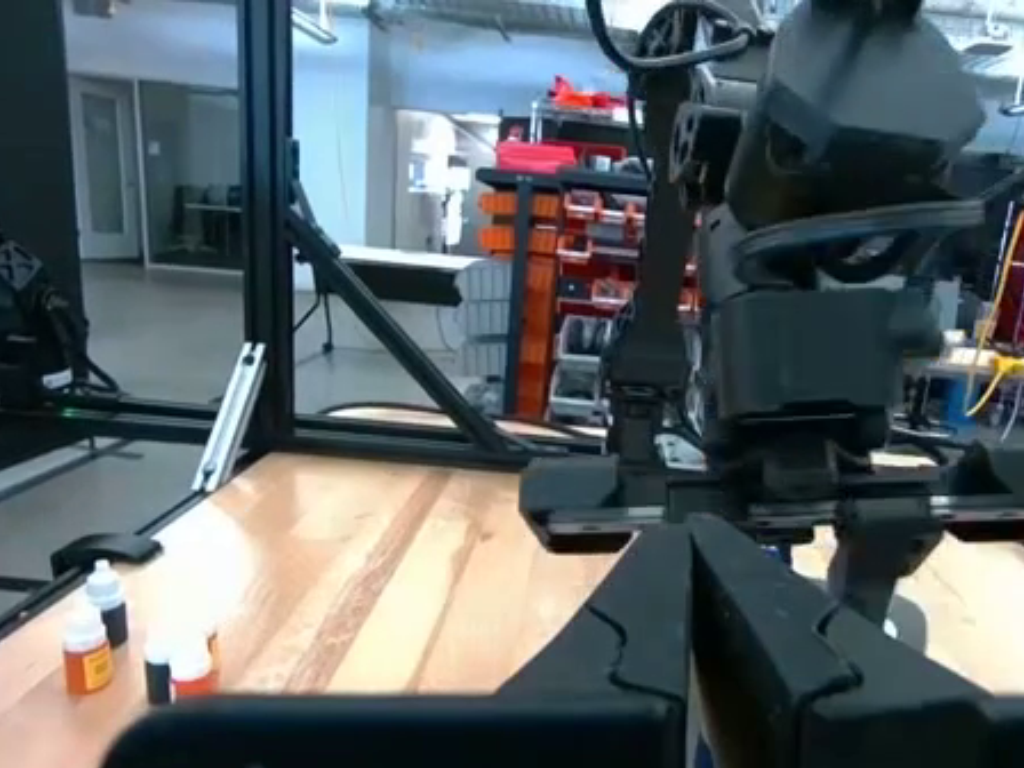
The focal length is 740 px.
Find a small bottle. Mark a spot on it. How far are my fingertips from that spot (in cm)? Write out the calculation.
Where the fingertips would meet: pixel (686, 541), depth ≈ 10.9 cm
Small bottle: pixel (85, 641), depth ≈ 36.4 cm
Ahead = object depth - fingertip depth = 36.4 - 10.9 = 25.5 cm
Right of the fingertips ≈ -27.3 cm
Down from the fingertips ≈ 9.4 cm
Total distance = sqrt(ahead^2 + right^2 + down^2) = sqrt(25.5^2 + (-27.3)^2 + 9.4^2) = 38.5 cm
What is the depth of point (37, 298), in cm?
68.7
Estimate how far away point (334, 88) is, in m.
4.649
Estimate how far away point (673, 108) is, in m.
0.530
